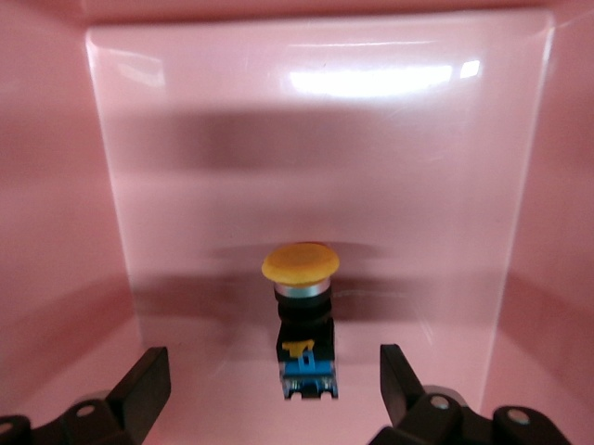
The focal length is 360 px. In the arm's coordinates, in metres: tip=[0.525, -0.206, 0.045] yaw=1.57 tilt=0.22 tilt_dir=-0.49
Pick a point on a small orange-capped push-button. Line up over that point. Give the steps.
Small orange-capped push-button: pixel (298, 264)
Going straight down, the gripper lands at: (282, 323)
Offset right in the image ≈ 0.008 m
Offset up in the image ≈ 0.031 m
Image right, in the arm's axes = (cos(yaw), sin(yaw)) = (cos(1.57), sin(1.57)) = (0.001, 1.000)
Image up, in the arm's axes = (-sin(yaw), cos(yaw)) = (-1.000, 0.001)
Move = offset right * image right + offset up * image up = 0.008 * (0.001, 1.000) + 0.031 * (-1.000, 0.001) = (-0.031, 0.008) m
Goal = tip + move = (0.525, -0.206) + (-0.031, 0.008) = (0.494, -0.198) m
Length of the move = sqrt((-0.031)^2 + 0.008^2) = 0.032 m
Already lined up (within 0.02 m)? 0.032 >= 0.02, so no
